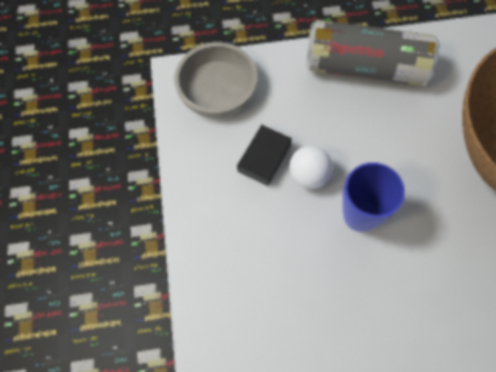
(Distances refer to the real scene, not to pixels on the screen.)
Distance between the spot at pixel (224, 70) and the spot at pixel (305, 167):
168 mm
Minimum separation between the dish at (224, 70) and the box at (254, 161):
29 mm
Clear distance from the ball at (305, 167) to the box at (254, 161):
11 mm
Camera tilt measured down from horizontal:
67 deg
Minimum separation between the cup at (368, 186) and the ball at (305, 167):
23 mm
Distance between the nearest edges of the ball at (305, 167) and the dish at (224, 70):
80 mm
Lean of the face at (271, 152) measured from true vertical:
89 deg
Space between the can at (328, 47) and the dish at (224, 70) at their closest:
54 mm
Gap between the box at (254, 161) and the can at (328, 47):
82 mm
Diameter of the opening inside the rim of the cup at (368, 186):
48 mm
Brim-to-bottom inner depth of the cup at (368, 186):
65 mm
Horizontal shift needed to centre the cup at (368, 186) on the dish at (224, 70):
213 mm
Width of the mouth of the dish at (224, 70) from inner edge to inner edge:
81 mm
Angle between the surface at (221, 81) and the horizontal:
0 deg
